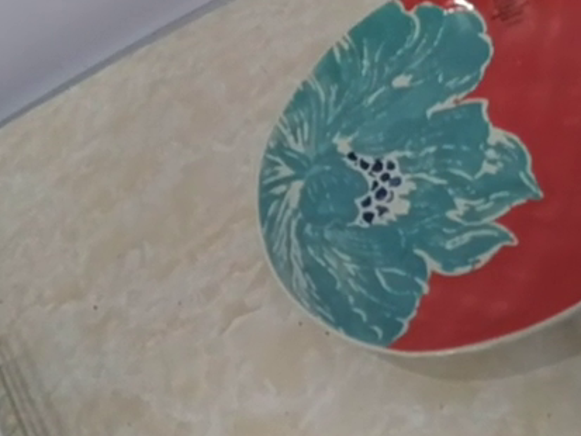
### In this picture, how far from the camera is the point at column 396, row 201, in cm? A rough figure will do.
34 cm.

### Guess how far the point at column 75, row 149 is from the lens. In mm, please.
541 mm.

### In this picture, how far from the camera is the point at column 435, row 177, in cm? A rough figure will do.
It's roughly 34 cm from the lens.

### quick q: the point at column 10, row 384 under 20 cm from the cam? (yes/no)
No.

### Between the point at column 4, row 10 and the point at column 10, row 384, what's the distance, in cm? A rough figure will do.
Just about 31 cm.

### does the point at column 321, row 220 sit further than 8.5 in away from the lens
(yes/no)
Yes.

